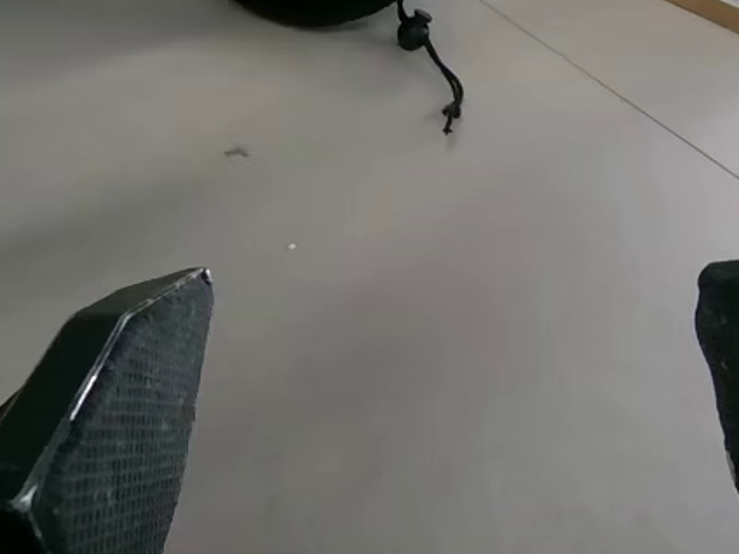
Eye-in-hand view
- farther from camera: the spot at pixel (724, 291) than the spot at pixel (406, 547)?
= No
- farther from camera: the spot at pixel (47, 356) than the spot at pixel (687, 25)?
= No
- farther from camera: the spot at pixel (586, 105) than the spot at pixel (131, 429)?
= Yes
